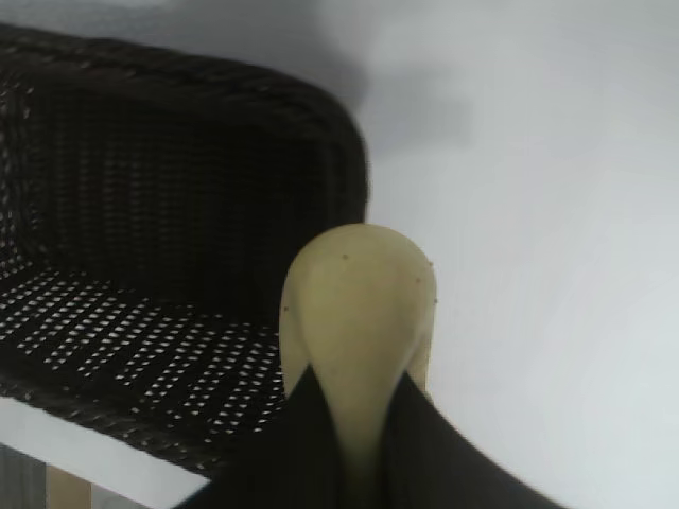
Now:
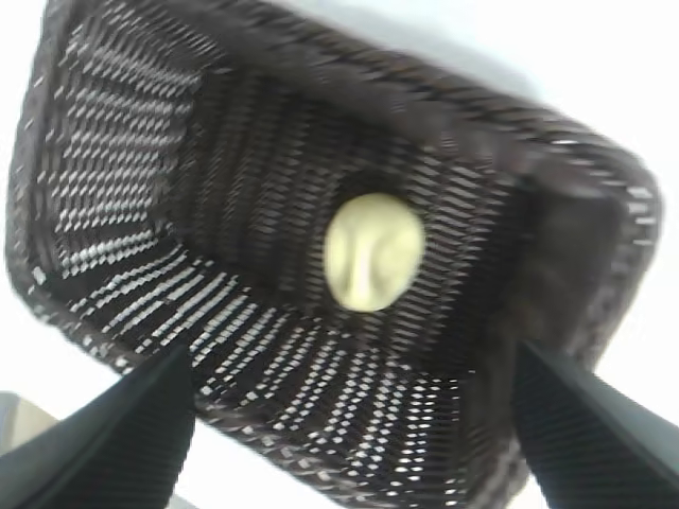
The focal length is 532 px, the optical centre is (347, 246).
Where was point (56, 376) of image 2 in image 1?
out of view
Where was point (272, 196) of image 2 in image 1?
[110, 198]
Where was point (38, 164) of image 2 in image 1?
out of view
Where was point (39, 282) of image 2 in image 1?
out of view
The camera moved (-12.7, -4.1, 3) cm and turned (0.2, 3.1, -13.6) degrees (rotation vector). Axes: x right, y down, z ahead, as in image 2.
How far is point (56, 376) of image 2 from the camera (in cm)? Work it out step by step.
Match in image 1: out of view, so can't triangulate
Estimated depth ~ 45.3 cm
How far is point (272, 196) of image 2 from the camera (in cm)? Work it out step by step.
Match in image 1: (110, 198)
Lens distortion: small
Corrected for the turn = (110, 198) rotated by (-0.2, -3.1, 13.6) degrees = (93, 139)
Shift in x = 93 - 272 = -179 px
Pixels from centre = 93 - 347 = -254 px
Depth = (focal length * move right - pixels from centre * move ahead) / shift = (532 * (-12.7) - (-254) * 3) / (-179) = (-6756.4 - (-762)) / (-179) = -5994.4 / (-179) = 33.5 cm
